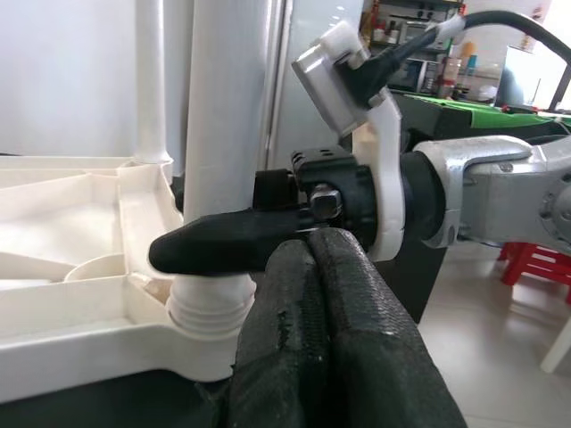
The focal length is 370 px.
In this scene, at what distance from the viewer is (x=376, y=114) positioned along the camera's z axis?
15.5cm

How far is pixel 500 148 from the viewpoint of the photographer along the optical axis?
0.183 metres

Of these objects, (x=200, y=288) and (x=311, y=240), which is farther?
(x=200, y=288)

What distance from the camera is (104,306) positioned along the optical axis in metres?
0.167

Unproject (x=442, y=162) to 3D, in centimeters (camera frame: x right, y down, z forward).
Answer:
(7.5, -2.5, 17.5)

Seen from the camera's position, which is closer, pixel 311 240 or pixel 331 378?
pixel 331 378

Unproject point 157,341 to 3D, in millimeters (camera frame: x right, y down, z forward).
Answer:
(-56, 54, 153)

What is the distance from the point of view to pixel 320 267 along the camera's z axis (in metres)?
0.076

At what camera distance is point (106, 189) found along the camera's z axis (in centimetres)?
28.9

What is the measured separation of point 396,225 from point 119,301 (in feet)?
0.434

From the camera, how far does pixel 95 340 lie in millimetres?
141

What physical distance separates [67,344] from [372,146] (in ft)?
0.483

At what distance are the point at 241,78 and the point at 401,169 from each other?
0.090 metres

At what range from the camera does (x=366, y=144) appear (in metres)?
0.165

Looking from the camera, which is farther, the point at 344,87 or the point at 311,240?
the point at 344,87

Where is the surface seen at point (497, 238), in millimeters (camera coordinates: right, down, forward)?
(110, 13, 190)

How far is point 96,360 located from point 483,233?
0.628 feet

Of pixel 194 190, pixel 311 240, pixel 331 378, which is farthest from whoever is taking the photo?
pixel 194 190

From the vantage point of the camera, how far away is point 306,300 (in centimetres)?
6.6

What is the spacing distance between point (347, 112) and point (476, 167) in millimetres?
76

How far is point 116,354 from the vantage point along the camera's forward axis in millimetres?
149

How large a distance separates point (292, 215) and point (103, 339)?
8.9 centimetres

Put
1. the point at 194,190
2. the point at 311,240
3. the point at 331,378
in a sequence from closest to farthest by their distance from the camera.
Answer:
the point at 331,378 < the point at 311,240 < the point at 194,190
